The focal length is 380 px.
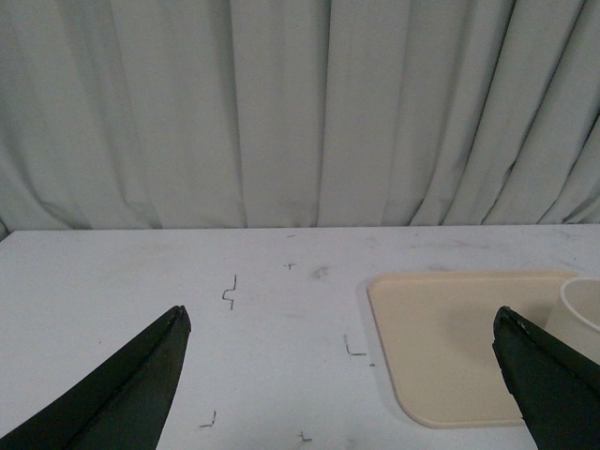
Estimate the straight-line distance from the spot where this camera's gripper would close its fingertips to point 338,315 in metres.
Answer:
0.365

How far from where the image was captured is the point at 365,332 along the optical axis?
0.431m

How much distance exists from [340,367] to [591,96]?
1.552ft

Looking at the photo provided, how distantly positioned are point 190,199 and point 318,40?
0.969ft

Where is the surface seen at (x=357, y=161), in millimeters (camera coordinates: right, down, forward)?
(84, -100, 542)

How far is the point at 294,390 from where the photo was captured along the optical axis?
1.197 ft

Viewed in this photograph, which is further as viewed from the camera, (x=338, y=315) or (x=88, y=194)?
(x=88, y=194)

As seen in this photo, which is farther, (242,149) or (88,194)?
(88,194)

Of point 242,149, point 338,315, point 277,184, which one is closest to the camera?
point 338,315

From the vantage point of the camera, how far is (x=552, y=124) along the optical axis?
1.671 ft

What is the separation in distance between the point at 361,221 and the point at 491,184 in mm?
209

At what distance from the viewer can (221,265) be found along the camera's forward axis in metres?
0.544

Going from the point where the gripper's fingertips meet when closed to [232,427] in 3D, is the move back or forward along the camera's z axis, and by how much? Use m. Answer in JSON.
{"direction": "forward", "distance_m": 0.230}

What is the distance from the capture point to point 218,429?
330 mm

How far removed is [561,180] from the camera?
57.7 cm

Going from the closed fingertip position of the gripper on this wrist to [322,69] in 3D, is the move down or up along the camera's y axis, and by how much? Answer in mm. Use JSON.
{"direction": "up", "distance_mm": 223}

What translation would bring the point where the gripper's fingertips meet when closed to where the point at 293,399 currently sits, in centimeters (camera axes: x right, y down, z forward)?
(-1.4, 14.0, 25.4)

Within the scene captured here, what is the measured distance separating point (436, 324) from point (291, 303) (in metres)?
0.176

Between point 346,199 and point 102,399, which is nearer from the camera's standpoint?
point 102,399

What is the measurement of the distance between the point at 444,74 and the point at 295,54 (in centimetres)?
19.6

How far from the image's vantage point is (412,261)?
1.814ft

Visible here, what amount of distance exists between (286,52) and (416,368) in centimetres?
38.9

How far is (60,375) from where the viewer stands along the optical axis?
381mm

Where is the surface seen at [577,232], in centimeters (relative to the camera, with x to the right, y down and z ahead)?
(46.9, 0.3, 62.6)

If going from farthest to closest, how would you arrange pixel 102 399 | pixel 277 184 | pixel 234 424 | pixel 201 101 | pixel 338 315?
pixel 277 184, pixel 201 101, pixel 338 315, pixel 234 424, pixel 102 399

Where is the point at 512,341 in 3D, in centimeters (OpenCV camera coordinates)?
(5.3, 2.8, 9.2)

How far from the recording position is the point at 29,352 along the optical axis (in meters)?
0.408
